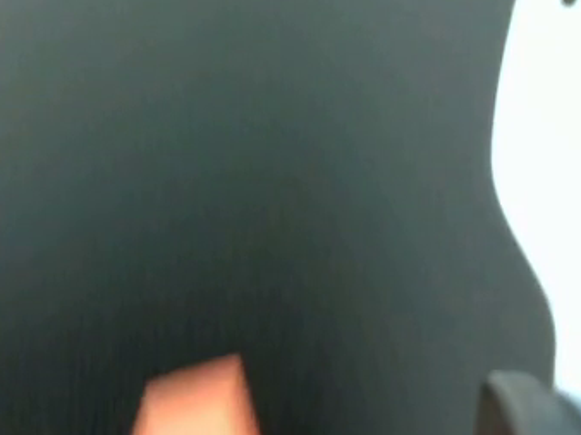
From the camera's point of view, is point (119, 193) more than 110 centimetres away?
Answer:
No
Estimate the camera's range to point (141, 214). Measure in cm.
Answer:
Maybe 46 centimetres.
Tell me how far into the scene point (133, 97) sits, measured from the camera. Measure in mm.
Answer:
503 millimetres.
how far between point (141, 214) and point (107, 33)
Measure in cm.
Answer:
About 12 centimetres.
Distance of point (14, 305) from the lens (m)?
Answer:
It's roughly 0.44 metres from the lens.
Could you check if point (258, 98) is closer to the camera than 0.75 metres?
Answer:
Yes
